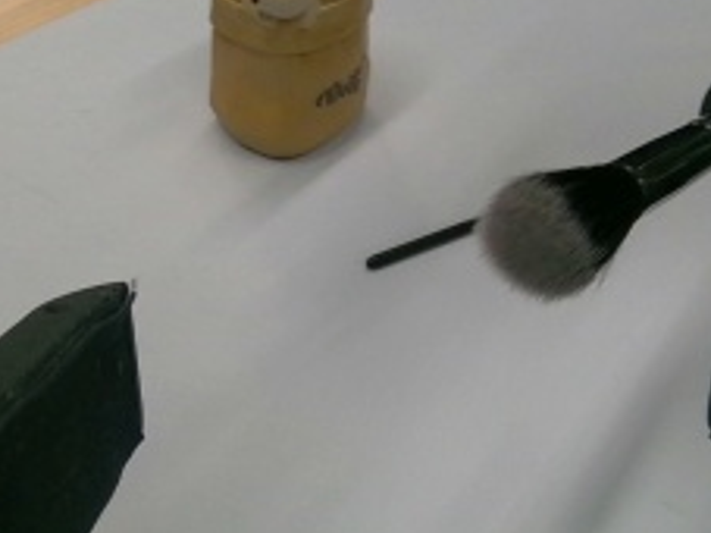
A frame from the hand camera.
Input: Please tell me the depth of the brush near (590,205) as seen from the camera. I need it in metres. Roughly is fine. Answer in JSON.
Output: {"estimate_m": 0.12}
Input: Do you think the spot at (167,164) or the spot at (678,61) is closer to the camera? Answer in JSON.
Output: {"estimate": "spot at (167,164)"}
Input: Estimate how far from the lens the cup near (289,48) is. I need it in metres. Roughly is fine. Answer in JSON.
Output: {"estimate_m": 0.30}
